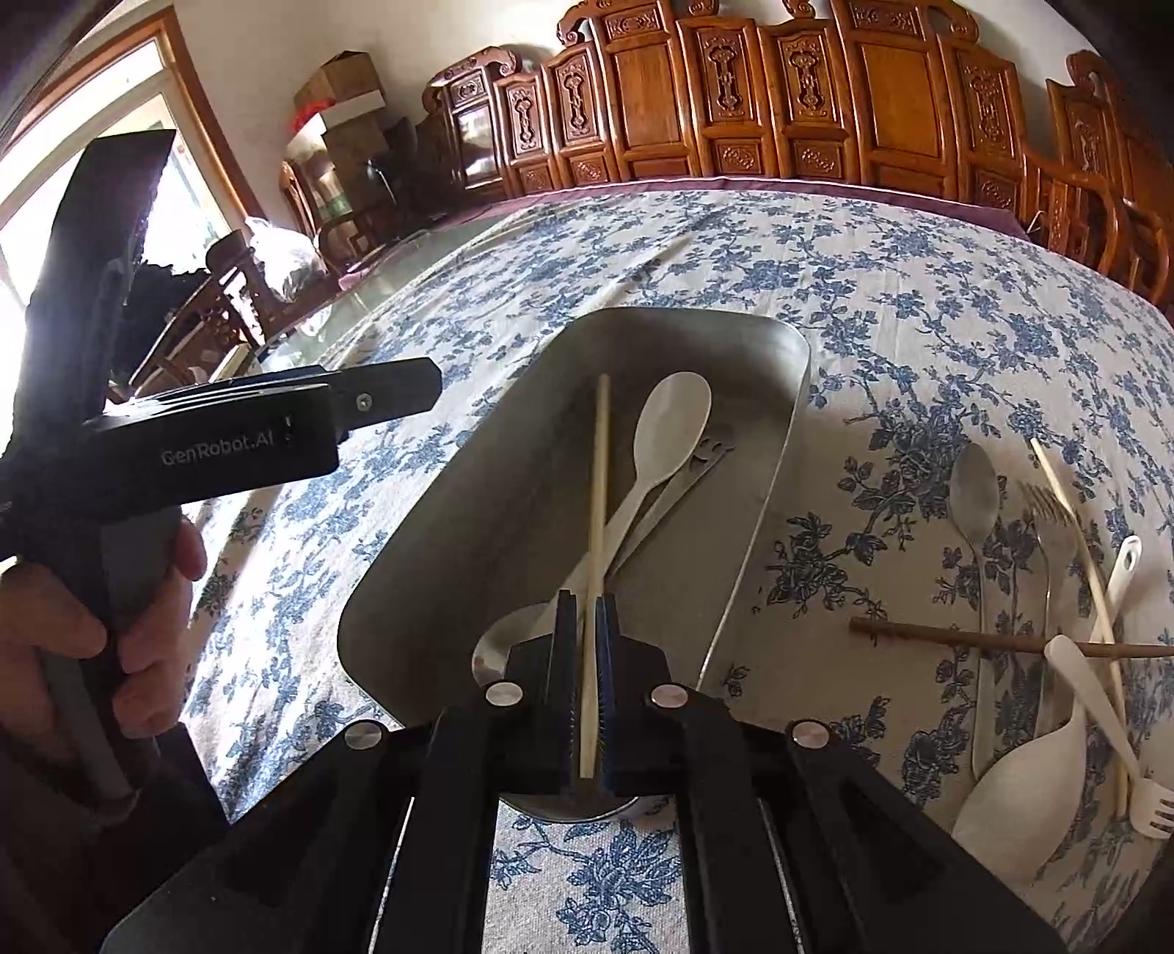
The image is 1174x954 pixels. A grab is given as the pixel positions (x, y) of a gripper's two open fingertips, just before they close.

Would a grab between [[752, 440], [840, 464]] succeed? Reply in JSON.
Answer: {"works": true}

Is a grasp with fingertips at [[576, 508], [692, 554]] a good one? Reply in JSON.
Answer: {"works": true}

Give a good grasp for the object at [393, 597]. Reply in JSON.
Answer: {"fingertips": [[588, 533], [660, 554]]}

